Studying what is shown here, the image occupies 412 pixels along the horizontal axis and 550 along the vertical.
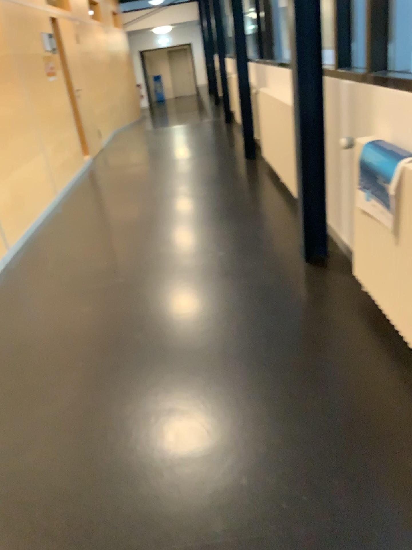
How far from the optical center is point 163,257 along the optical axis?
11.3ft

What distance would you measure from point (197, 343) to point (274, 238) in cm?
136

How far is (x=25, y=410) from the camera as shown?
6.81 feet

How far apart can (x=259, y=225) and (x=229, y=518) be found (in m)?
2.57

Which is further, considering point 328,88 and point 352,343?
point 328,88

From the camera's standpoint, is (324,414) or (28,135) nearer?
(324,414)

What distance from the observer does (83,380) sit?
222 cm

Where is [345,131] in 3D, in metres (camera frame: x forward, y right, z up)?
(2.64, 0.81, 0.79)

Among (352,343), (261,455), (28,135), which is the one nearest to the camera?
(261,455)

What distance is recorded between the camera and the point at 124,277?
127 inches

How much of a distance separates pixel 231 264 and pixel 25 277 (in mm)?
1564

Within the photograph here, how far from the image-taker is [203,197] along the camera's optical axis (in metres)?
4.65

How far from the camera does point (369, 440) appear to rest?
1669 mm

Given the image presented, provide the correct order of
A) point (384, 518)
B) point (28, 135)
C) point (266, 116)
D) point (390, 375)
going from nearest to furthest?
point (384, 518) → point (390, 375) → point (28, 135) → point (266, 116)

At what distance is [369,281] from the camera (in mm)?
2432

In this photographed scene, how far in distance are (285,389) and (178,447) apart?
1.71 feet

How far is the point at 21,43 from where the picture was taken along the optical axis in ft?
14.7

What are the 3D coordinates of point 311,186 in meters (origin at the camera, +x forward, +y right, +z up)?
(2.86, 0.66, 0.51)

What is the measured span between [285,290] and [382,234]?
2.45ft

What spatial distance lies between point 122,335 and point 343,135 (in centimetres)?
170

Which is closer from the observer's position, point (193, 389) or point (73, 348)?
point (193, 389)

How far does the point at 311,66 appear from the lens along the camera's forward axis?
8.31 feet

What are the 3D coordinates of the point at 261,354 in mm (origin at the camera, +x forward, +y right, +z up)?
(2217, 273, -411)
